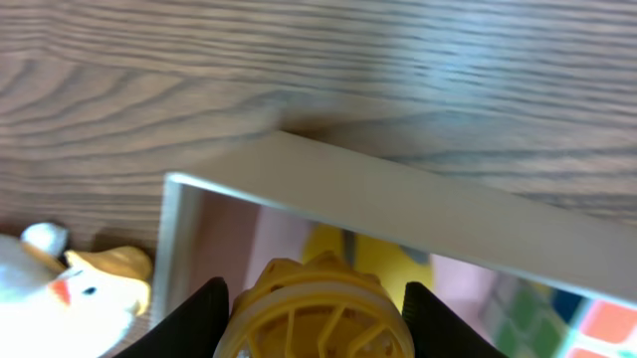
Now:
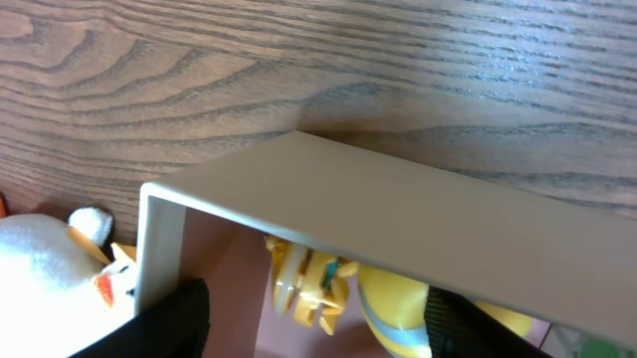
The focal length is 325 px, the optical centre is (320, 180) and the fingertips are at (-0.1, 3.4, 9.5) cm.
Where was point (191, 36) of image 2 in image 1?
[125, 60]
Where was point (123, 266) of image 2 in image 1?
[79, 270]
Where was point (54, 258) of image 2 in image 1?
[11, 270]
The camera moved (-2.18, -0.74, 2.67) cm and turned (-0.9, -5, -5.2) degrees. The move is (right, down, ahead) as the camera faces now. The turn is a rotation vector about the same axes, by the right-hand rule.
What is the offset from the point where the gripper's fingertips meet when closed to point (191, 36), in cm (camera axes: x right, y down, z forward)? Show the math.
Same point in image 1: (125, 60)
Lens distortion: small, but the shift is too small to rely on once the turn is undone
Depth ≈ 15.1 cm
Right of the camera = (x - centre x) * depth / focal length = (191 - 320) * 15.1 / 325 = -6.0 cm
Down from the camera = (y - centre y) * depth / focal length = (36 - 180) * 15.1 / 325 = -6.7 cm
From the fingertips = (right, down, depth) - fingertips = (-6.0, -6.7, 15.1) - (-0.1, 3.4, 9.5) = (-5.9, -10.1, 5.6) cm
Between the fingers? no
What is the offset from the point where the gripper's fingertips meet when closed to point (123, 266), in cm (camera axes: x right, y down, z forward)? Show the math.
Same point in image 1: (79, 270)
Lens distortion: small
Without the rotation = (79, 270) rotated by (0.9, 5, 5.2) degrees = (115, 240)
Disparity in y = 240 - 266 = -26 px
Pixels from centre = 240 - 180 = 60 px
Depth = (focal length * move down - pixels from centre * move ahead) / disparity = (325 * (-0.74) - 60 * 2.67) / (-26) = (-240.5 - 160.2) / (-26) = -400.7 / (-26) = 15.4 cm
Right of the camera = (x - centre x) * depth / focal length = (123 - 320) * 15.4 / 325 = -9.3 cm
Down from the camera = (y - centre y) * depth / focal length = (266 - 180) * 15.4 / 325 = 4.1 cm
From the fingertips = (right, down, depth) - fingertips = (-9.3, 4.1, 15.4) - (-0.1, 3.4, 9.5) = (-9.2, 0.7, 5.9) cm
Between the fingers? no
